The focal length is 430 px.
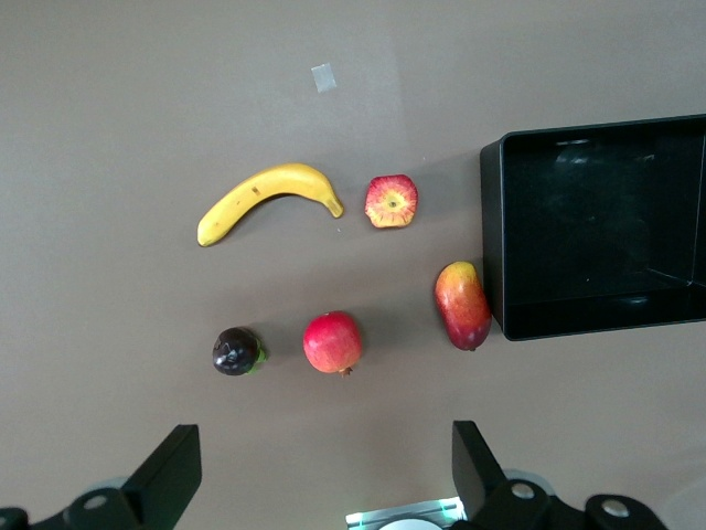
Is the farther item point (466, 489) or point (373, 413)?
point (373, 413)

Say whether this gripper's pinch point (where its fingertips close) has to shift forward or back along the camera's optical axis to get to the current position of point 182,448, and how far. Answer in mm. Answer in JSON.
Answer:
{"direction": "back", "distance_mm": 30}

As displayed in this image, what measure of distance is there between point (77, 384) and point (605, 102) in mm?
820

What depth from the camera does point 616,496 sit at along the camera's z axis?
10.0 centimetres

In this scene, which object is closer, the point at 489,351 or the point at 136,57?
the point at 136,57

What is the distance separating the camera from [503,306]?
1.651 ft

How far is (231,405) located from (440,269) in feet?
1.19

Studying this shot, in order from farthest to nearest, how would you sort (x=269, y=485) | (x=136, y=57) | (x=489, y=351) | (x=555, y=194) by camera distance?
(x=269, y=485) > (x=489, y=351) > (x=555, y=194) > (x=136, y=57)

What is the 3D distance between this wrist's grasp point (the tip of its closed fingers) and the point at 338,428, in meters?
0.51

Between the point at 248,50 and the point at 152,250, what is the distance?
0.28 m

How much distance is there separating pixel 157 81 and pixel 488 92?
0.41 metres

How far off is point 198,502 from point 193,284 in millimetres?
358

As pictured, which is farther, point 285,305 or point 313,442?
point 313,442

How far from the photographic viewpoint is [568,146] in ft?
1.82

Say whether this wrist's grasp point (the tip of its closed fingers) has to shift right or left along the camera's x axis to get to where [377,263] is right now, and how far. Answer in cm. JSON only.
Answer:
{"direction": "right", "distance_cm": 3.9}

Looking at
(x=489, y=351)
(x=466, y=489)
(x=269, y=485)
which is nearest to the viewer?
(x=466, y=489)

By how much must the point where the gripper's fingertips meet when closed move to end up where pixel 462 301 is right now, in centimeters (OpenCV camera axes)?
(14.6, -2.1, 38.0)

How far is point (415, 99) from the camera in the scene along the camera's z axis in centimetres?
53.6

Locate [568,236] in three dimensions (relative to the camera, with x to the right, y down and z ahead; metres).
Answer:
(0.291, -0.045, 0.584)

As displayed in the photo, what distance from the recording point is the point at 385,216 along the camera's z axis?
509mm

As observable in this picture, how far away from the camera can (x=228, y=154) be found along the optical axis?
544 millimetres

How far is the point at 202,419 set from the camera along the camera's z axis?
24.88 inches

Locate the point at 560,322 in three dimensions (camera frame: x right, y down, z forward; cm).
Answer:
(25.7, 6.7, 53.6)

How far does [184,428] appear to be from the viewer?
14.4 cm

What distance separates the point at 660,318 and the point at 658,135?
0.788 feet

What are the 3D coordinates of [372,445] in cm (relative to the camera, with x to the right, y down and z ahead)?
(2.4, 26.8, 65.2)

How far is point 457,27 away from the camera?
518 millimetres
